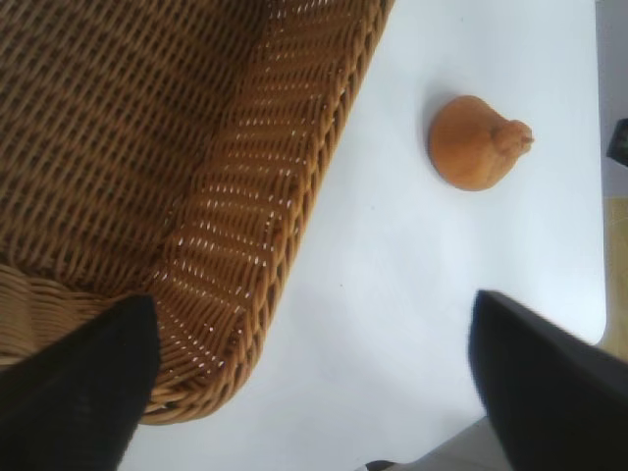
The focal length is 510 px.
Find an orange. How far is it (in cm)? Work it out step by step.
Position in the image: (476, 143)
Edges: (430, 122), (512, 167)
Apparent size = √((512 − 430)² + (167 − 122)²) = 94 px
Real size ≈ 8.1 cm
Depth = focal length × real size ÷ apparent size = 510 × 8.1 ÷ 94 = 43.9 cm
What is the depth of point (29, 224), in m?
0.241
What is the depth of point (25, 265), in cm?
24.1
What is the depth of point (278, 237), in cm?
23.8
